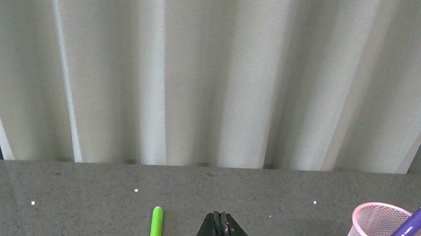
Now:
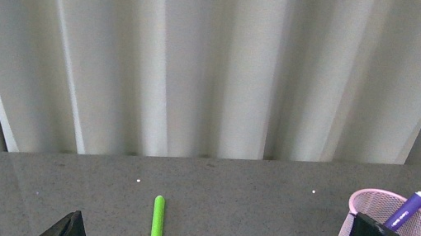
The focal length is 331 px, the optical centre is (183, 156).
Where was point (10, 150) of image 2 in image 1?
[5, 158]
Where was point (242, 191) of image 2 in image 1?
[242, 201]
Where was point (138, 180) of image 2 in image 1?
[136, 190]
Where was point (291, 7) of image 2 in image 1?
[293, 14]
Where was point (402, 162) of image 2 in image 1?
[404, 172]
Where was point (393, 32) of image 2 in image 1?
[396, 40]
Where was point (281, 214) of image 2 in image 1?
[281, 226]
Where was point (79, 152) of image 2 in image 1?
[76, 160]
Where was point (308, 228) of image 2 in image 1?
out of view
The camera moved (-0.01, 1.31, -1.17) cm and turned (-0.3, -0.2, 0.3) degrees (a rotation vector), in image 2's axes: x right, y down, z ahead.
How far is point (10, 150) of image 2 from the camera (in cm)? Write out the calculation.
In image 1: (5, 158)
Lens distortion: small
With the camera's turn undone = (5, 158) rotated by (0.3, 0.2, -0.3) degrees = (6, 157)
Disparity in y = 157 − 150 = 7 px, too small to triangulate
Depth ≈ 65.5 cm
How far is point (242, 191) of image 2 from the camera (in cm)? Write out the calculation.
In image 1: (242, 201)
Lens distortion: small
With the camera's turn undone = (242, 201) rotated by (0.3, 0.2, -0.3) degrees = (243, 199)
Disparity in y = 199 − 191 = 8 px, too small to triangulate
Depth ≈ 57.4 cm
